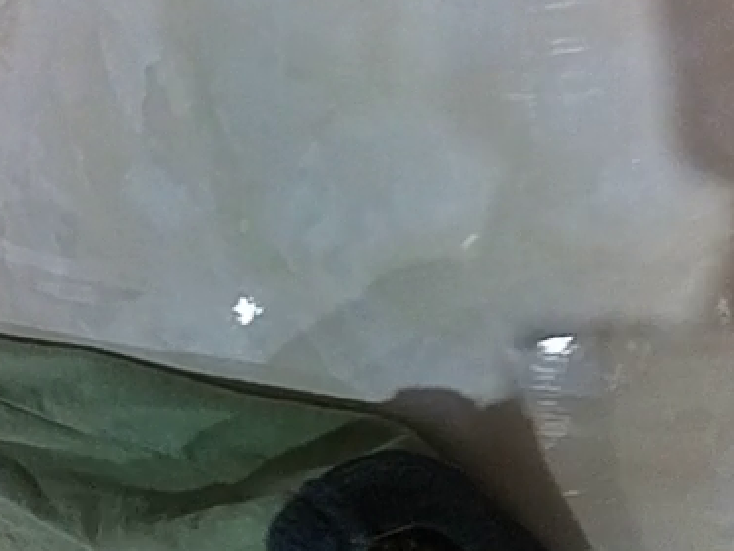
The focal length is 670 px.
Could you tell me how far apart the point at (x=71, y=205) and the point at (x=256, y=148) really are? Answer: 5.6cm
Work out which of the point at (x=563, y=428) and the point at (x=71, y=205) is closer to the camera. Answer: the point at (x=563, y=428)
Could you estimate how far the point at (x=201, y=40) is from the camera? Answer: 10.9cm
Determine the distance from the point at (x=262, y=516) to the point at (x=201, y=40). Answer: 11.5cm
